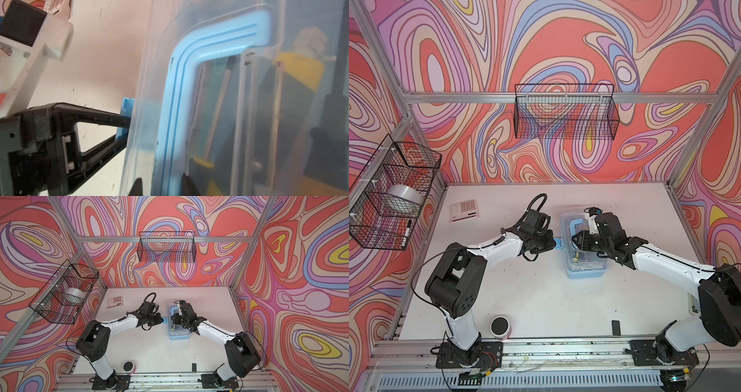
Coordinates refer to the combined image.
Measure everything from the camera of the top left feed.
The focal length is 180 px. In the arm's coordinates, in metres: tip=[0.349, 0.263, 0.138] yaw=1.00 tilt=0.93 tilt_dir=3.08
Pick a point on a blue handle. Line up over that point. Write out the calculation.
Blue handle: pixel (191, 54)
Spot straight below the gripper: (159, 186)
Error right in the image ~ 0.023 m
Error up in the image ~ 0.065 m
Image right, in the arm's axes = (cos(yaw), sin(yaw)) = (cos(1.00), sin(1.00)) = (0.540, 0.841)
Image up, in the arm's axes = (-sin(yaw), cos(yaw)) = (-0.841, 0.540)
Move = error right * image right + error up * image up = 0.023 * (0.540, 0.841) + 0.065 * (-0.841, 0.540) = (-0.042, 0.054) m
Goal = tip + move = (0.349, 0.263) + (-0.042, 0.054) = (0.307, 0.317) m
Length of the move = sqrt((-0.042)**2 + 0.054**2) = 0.068 m
Lined up before the move (within 0.02 m)? 0.068 >= 0.02, so no
